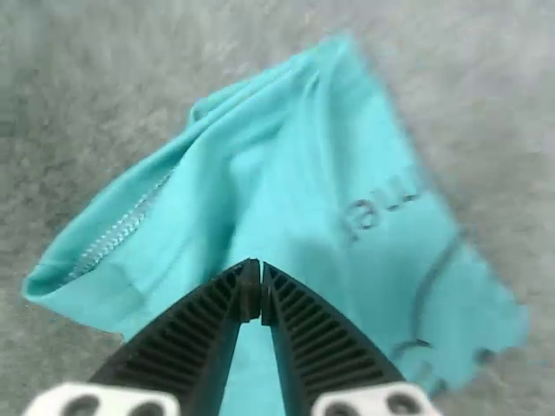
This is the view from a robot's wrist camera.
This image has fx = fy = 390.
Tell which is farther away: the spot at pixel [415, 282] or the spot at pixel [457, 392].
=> The spot at pixel [457, 392]
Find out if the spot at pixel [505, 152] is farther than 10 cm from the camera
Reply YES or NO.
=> YES
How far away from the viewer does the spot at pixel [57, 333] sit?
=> 17.8 cm
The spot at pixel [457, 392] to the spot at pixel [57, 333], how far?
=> 19.2 cm
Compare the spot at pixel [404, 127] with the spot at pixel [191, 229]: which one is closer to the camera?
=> The spot at pixel [191, 229]
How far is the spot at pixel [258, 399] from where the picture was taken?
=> 16.3 cm
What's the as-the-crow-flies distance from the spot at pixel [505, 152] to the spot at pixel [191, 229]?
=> 15.0 cm
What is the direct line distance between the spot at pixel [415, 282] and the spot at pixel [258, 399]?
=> 8.0 cm
